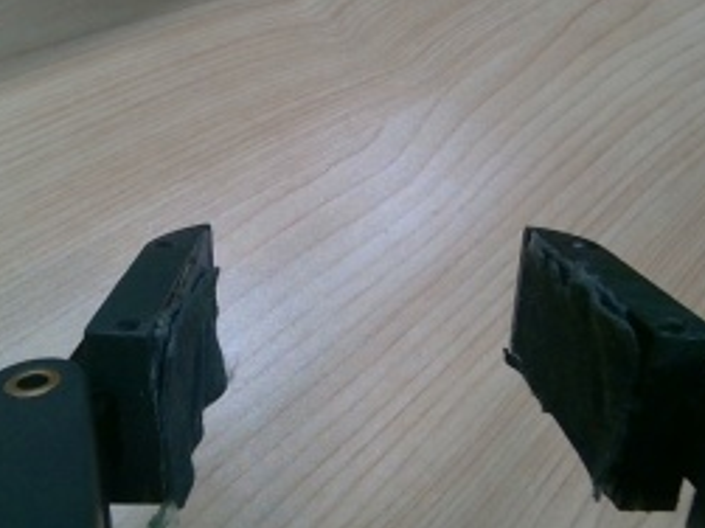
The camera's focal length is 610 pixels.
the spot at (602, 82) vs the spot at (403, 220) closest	The spot at (403, 220).
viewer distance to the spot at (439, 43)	23.7 cm.
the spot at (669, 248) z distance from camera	21.8 cm.
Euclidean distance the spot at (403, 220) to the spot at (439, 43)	8.6 cm.
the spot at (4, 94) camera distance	17.5 cm.
